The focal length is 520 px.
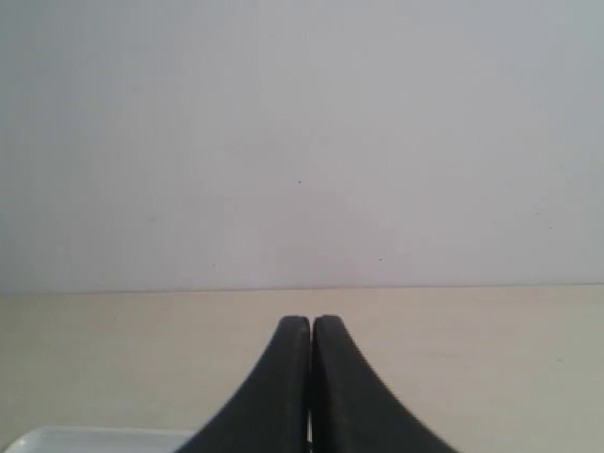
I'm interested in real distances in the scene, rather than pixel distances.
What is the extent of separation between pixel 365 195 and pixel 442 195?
9.1 centimetres

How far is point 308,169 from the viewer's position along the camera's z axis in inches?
25.26

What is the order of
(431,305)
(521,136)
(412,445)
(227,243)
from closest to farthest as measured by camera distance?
(412,445) → (521,136) → (431,305) → (227,243)

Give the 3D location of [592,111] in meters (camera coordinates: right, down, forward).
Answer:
(0.300, -0.119, 0.538)

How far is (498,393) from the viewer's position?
51.0 centimetres

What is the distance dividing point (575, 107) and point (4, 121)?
701 mm

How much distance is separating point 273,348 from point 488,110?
0.526 meters

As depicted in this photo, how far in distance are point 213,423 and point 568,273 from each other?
2.137 feet

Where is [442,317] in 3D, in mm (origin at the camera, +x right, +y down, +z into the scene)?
(167, 109, 627)

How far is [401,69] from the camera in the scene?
55.8cm

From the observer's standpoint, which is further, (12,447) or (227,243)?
(227,243)

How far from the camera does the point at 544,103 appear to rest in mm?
544

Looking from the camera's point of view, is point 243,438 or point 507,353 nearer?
point 243,438

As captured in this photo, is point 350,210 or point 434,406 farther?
point 350,210

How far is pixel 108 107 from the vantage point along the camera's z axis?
0.662 metres

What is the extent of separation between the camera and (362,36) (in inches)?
21.67

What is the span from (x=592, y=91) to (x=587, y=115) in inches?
0.96

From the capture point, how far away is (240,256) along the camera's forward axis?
731mm

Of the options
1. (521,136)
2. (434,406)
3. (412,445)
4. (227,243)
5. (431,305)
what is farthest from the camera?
(227,243)

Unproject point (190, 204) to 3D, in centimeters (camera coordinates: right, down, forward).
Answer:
(-15.0, -3.0, 70.6)

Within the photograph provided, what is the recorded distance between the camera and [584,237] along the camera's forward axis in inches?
23.91

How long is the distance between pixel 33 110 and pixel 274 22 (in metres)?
0.351

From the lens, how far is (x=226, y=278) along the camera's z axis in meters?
0.756
